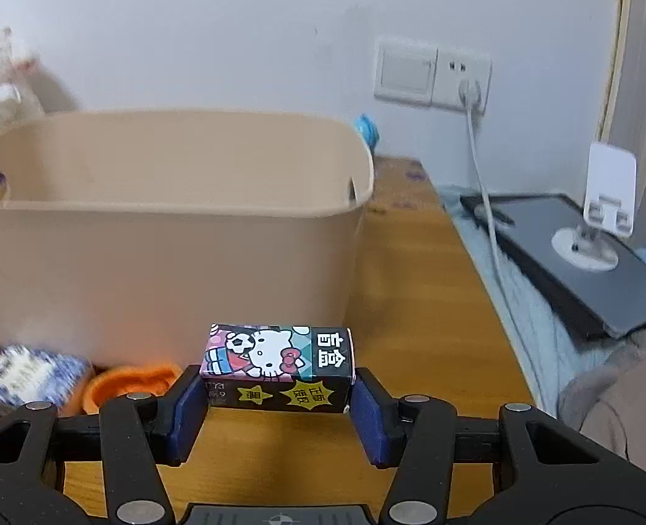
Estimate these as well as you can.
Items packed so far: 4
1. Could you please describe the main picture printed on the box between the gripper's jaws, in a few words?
A white cartoon cat with a bow
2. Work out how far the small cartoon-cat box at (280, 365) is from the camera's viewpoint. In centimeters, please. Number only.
13.4
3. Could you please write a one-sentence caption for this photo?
A gripper holds a small colourful box over a wooden table beside a beige bin.
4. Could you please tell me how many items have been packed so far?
4 items
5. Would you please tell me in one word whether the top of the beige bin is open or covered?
Open
